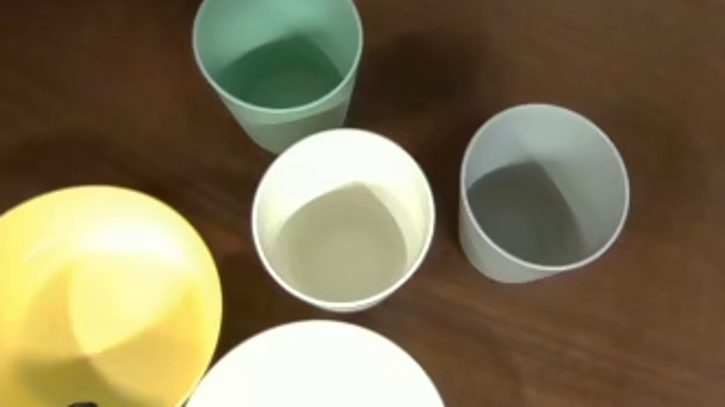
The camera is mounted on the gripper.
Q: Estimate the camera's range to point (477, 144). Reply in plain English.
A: It's about 0.318 m away.
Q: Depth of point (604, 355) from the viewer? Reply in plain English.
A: Around 0.365 m.
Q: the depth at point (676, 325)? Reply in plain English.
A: Roughly 0.369 m from the viewpoint.
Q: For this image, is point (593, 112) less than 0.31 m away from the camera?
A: no
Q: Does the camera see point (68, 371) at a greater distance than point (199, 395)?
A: yes
